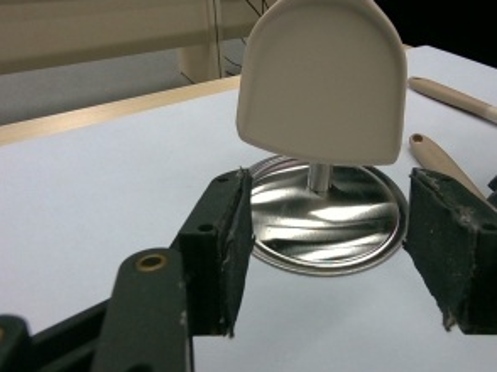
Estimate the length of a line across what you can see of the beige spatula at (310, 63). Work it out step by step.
Real size ≈ 8.2 cm
Endpoints: (246, 59), (404, 70)
Apparent size = sqrt((404 - 246)^2 + (70 - 59)^2) = 158 px
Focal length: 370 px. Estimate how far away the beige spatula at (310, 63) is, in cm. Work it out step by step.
Depth = focal length * real size / apparent size = 370 * 8.2 / 158 = 19.2 cm
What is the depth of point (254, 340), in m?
0.21
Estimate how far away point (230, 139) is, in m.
0.38
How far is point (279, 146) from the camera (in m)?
0.20
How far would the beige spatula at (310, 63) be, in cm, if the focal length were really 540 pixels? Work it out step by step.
Depth = focal length * real size / apparent size = 540 * 8.2 / 158 = 28.0 cm
